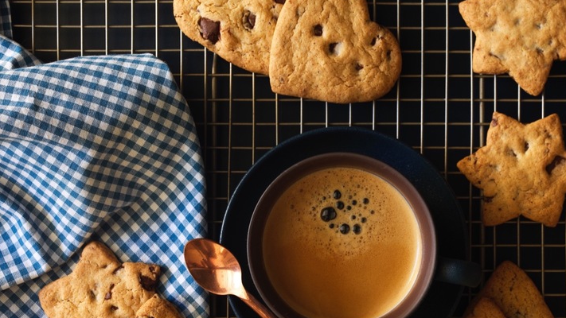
Input: What's the camera's distance to the cup of coffee? I need it in metres. Number only.
Output: 0.517
Input: please estimate depth for the heart-shaped cookie located at (331, 44)
I need it in metres. Number only.
Output: 0.548
